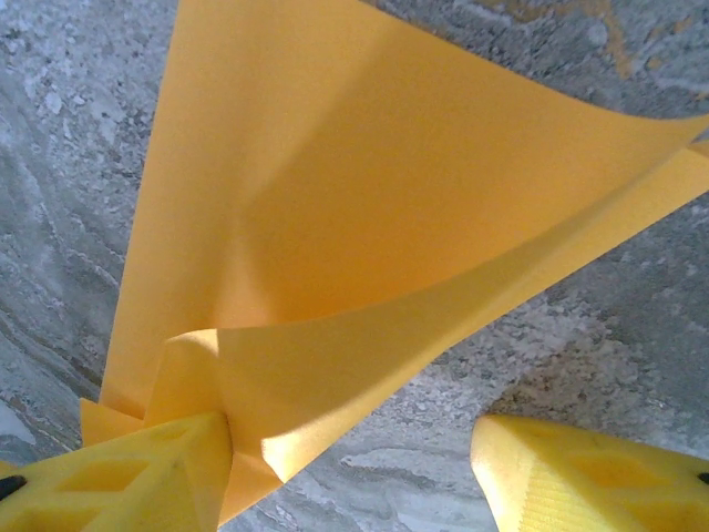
What depth does the camera see the surface at x=450, y=417 at? Measure in inches.
3.6 inches.

Tell me how far into the scene the surface at x=675, y=216 sits, measured from the camera. Measure in inches.
Somewhere near 2.7 inches.

How much distance separates the camera from the surface at x=533, y=176? Measure in inches.
2.7 inches from the camera.

Give the 3D distance separating the surface at x=533, y=176 and the surface at x=150, y=401. Measure in inches.
I'd say 3.8 inches.

